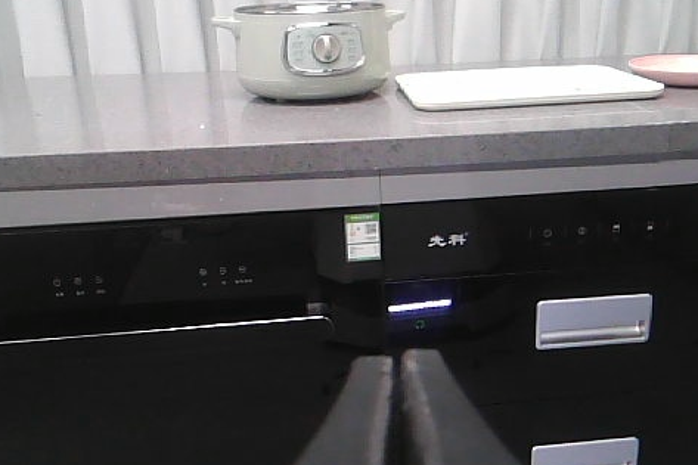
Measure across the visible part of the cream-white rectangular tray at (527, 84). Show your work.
Real size ≈ 38.7 cm
Endpoints: (404, 92), (647, 78)
Size in pixels = √((647 - 404)² + (92 - 78)²) = 243 px
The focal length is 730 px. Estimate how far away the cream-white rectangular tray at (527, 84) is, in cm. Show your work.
Distance from the camera = focal length × real size / size in pixels = 730 × 38.7 / 243 = 116.3 cm
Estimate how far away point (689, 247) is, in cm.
100.8
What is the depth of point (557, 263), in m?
0.993
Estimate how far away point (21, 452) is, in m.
0.977
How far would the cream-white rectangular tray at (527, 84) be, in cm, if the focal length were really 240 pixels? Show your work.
Distance from the camera = focal length × real size / size in pixels = 240 × 38.7 / 243 = 38.2 cm
